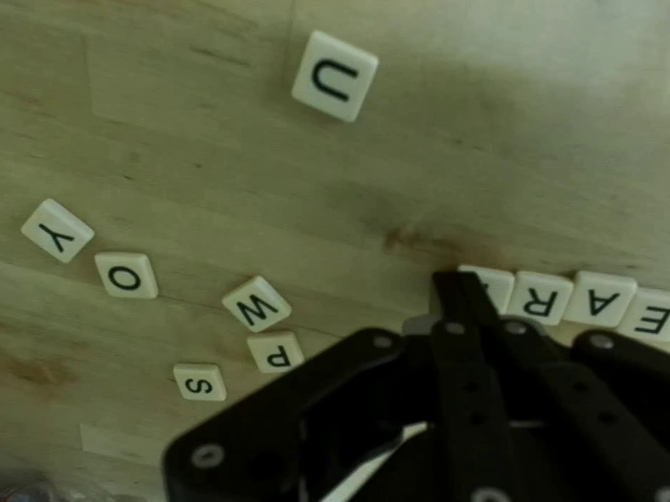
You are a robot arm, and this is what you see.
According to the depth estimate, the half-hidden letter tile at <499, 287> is 16.8 cm from the camera.
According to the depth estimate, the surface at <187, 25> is 14.0 cm from the camera.
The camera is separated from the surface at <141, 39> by 14.4 cm.
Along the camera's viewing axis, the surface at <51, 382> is 24.1 cm out.
